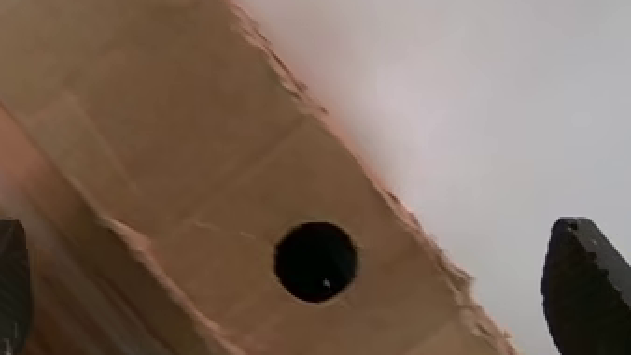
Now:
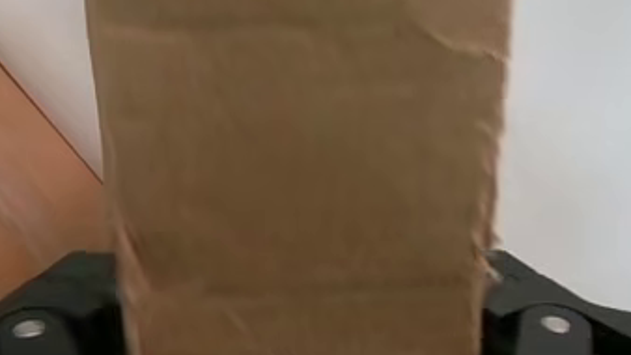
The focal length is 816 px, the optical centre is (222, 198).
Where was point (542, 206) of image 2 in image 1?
[476, 212]
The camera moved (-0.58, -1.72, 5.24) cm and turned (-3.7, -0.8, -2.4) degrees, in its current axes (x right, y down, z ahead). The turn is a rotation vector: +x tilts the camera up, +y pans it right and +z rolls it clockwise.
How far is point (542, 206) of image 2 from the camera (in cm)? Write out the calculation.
In image 1: (476, 212)
Lens distortion: small
Corrected for the turn = (476, 212) rotated by (3.7, 0.8, 2.4) degrees = (489, 170)
Disparity in x = 489 − 542 = -53 px
Pixels from centre = 489 − 222 = 267 px
Depth = (focal length × move right − pixels from centre × move ahead) ÷ disparity = (816 × (-0.58) − 267 × 5.24) ÷ (-53) = (-473.28 − 1399.08) ÷ (-53) = -1872.36 ÷ (-53) = 35.3 cm
